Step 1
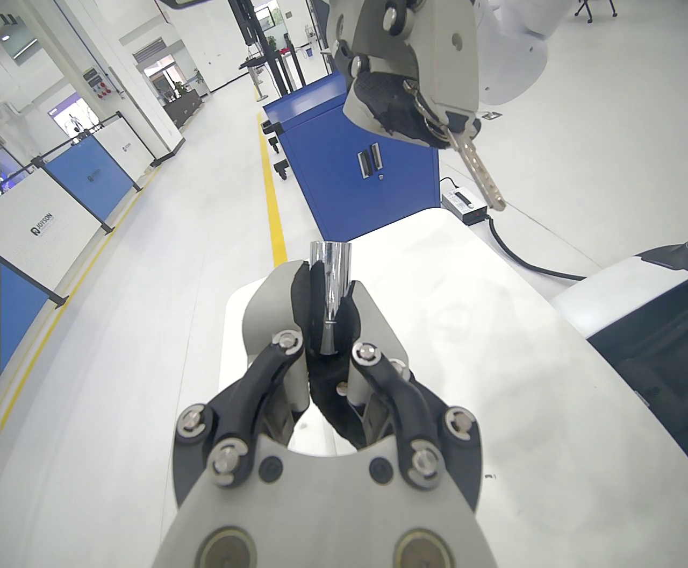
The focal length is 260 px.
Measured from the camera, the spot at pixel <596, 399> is 296 mm away.
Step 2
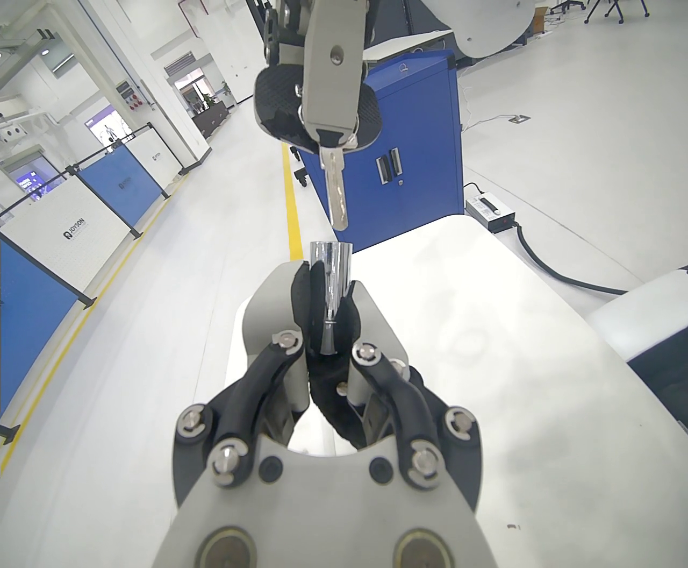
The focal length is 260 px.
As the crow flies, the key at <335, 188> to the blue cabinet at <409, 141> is 1045 mm.
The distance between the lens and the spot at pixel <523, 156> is 1637 mm.
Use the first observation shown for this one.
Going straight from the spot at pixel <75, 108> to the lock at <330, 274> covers 7056 mm.
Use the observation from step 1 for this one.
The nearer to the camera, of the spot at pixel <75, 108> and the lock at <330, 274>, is the lock at <330, 274>.
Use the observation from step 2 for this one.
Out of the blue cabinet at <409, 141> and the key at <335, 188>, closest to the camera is the key.
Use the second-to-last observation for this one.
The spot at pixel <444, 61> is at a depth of 87 mm.
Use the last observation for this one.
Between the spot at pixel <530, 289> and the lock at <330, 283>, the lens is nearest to the lock at <330, 283>.
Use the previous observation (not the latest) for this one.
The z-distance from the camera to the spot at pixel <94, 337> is 1937 mm.
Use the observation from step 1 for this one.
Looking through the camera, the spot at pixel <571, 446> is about 278 mm away.
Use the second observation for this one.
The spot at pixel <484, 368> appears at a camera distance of 351 mm.
